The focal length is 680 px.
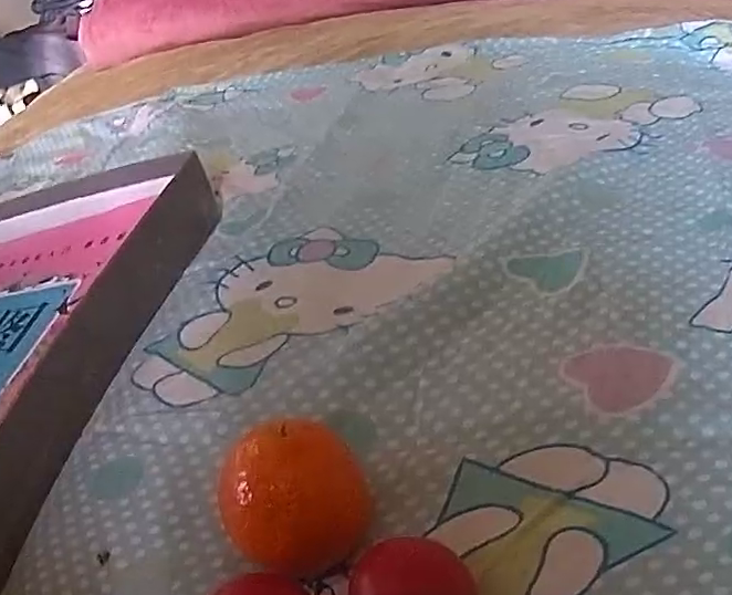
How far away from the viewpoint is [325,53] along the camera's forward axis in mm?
558

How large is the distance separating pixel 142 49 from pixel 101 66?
9.9 centimetres

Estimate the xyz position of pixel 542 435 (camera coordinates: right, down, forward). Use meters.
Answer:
(0.052, 0.040, 0.192)

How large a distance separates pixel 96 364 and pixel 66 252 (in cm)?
13.6

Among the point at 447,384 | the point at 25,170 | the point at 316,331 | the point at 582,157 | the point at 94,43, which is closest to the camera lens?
the point at 447,384

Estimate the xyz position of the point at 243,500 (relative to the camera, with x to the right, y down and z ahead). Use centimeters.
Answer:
(-3.3, 5.2, 17.0)

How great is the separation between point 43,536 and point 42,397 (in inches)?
2.06

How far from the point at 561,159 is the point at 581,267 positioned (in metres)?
0.093

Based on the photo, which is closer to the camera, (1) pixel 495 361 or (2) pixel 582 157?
(1) pixel 495 361

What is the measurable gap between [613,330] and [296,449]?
11.3 centimetres

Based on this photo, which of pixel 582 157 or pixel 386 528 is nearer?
pixel 386 528

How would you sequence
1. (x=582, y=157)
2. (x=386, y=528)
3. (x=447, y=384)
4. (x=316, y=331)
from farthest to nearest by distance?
(x=582, y=157) > (x=316, y=331) > (x=447, y=384) > (x=386, y=528)

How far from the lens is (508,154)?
0.337m

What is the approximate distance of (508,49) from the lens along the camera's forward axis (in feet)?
1.527

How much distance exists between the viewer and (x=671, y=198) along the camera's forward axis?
0.274 m

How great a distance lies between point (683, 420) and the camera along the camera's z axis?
181mm

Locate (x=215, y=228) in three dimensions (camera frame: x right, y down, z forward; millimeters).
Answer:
(-80, -39, 356)

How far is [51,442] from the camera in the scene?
0.236 meters

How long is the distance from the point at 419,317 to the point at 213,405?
0.263 ft

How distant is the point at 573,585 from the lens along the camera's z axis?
150mm

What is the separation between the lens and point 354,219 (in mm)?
320

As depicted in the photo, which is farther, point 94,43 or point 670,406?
point 94,43

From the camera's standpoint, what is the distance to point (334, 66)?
20.49 inches
